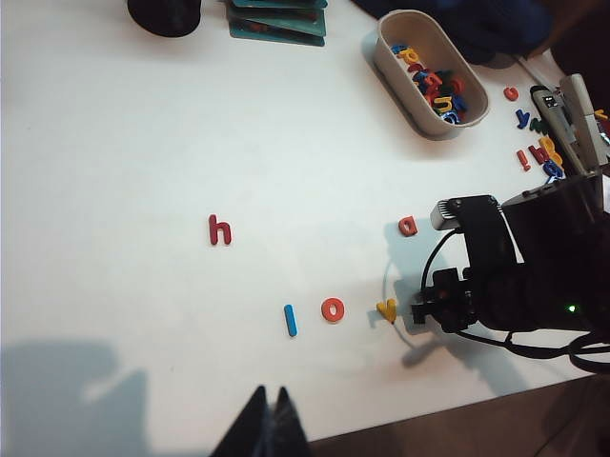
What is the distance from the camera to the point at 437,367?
0.478 meters

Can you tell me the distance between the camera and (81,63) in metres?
0.471

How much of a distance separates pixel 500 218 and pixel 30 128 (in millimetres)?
466

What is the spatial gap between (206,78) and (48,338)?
0.325 m

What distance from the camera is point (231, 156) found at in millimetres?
490

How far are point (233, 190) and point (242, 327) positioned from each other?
0.490 ft

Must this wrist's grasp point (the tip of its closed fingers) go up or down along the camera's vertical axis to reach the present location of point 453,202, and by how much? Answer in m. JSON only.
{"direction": "up", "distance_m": 0.065}

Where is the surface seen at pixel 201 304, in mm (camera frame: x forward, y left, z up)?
(420, 108, -72)

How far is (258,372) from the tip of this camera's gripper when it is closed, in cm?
33.6

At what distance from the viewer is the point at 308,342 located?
1.444ft

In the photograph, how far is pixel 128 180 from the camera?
441 mm

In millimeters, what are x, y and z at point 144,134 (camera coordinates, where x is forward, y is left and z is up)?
(465, 181, 102)

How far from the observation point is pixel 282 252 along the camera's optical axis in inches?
18.40

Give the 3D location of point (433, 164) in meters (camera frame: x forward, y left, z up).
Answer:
(0.587, -0.163, 0.089)

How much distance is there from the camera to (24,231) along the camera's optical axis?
392 millimetres

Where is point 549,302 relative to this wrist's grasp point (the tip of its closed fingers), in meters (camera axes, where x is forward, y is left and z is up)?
(0.231, -0.186, -0.017)

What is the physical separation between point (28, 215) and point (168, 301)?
0.148 metres

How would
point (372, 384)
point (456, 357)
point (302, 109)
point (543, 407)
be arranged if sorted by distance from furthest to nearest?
point (543, 407) > point (302, 109) > point (456, 357) > point (372, 384)

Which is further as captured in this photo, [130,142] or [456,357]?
[456,357]

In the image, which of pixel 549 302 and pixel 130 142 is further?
pixel 130 142

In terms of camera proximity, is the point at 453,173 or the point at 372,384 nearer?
the point at 372,384

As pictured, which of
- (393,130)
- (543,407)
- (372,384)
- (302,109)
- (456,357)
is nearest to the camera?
(372,384)

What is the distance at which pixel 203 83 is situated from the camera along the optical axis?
51.3 cm

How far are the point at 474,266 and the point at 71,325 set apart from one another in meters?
0.364

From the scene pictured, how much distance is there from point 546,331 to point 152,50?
1.918 feet

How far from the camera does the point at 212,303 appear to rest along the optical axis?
42.3 cm

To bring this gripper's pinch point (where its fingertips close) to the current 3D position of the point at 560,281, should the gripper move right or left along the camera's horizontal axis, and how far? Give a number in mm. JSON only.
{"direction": "right", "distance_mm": 187}
